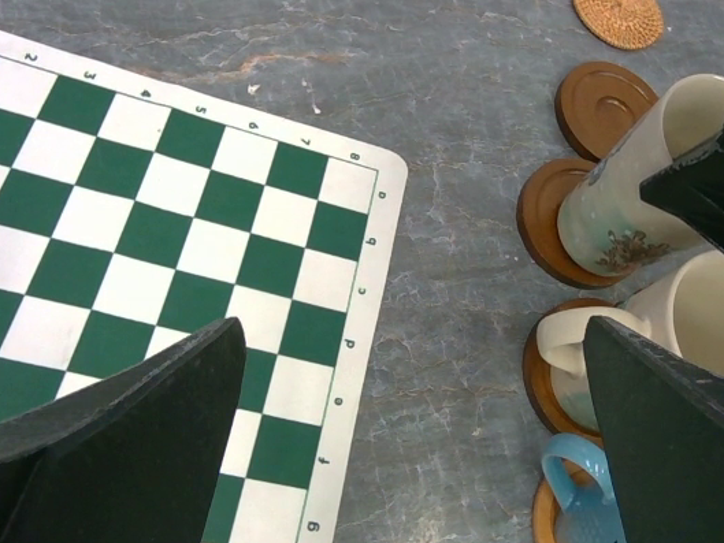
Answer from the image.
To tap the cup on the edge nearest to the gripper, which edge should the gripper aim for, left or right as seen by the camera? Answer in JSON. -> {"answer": "left"}
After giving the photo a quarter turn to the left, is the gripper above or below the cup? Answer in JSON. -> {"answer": "below"}
